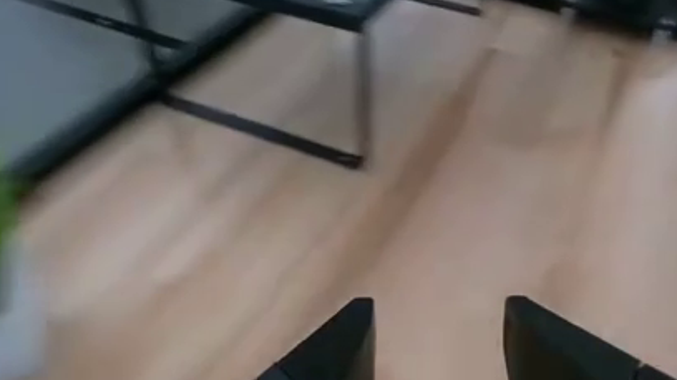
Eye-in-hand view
the surface at 337,276 z-depth:
37.3 cm
the surface at 566,73 to the surface at 344,236 dist:
31.2 cm
the surface at 160,281 depth from viewpoint:
37.8 cm
the surface at 566,73 depth:
54.3 cm
